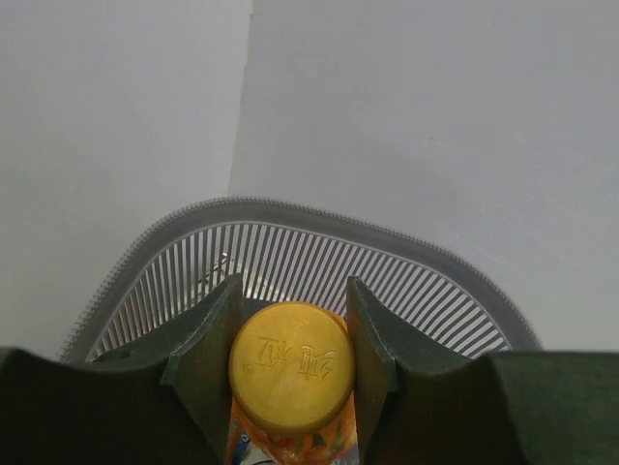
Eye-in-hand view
The orange bottle seen at (291, 373) lies at roughly 4.4 inches from the camera.
Between point (585, 203) and point (348, 193), the object deeper in the scene is point (348, 193).
In this photo, of point (448, 390) and point (445, 201), the one closer to the camera is point (448, 390).
In this image, the depth of point (101, 140) is roughly 11.5 inches.
Comparing how far point (76, 166) and point (102, 364) are from the camera, the nearer is point (102, 364).
